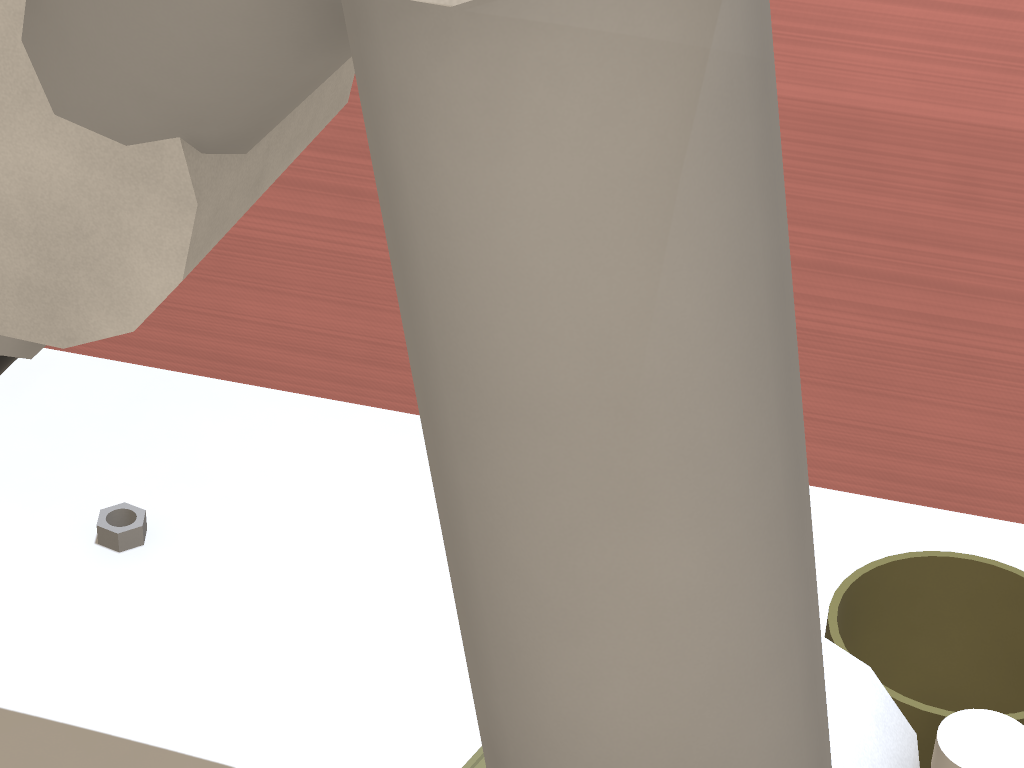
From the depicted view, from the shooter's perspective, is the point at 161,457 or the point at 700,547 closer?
the point at 700,547

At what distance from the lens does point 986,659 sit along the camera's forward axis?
73.6 cm

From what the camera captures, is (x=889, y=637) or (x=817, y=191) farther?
(x=817, y=191)

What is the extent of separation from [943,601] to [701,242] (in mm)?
388

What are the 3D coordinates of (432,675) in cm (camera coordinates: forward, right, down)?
(80.4, -3.1, 11.4)

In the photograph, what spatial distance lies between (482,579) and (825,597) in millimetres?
457

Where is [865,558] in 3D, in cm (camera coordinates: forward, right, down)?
(87.7, 15.1, 7.5)

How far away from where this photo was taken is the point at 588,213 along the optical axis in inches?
14.35

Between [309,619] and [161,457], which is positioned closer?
[309,619]

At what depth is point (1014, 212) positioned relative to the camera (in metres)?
0.978

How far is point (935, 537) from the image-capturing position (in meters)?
0.891

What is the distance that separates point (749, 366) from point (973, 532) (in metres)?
0.529

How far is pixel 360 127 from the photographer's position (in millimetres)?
1048

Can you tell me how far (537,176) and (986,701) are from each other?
1.459ft

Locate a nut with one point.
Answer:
(121, 527)

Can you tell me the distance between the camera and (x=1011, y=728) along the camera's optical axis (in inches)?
24.52

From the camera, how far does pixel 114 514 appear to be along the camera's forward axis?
0.872m

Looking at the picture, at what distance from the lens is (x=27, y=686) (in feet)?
2.593
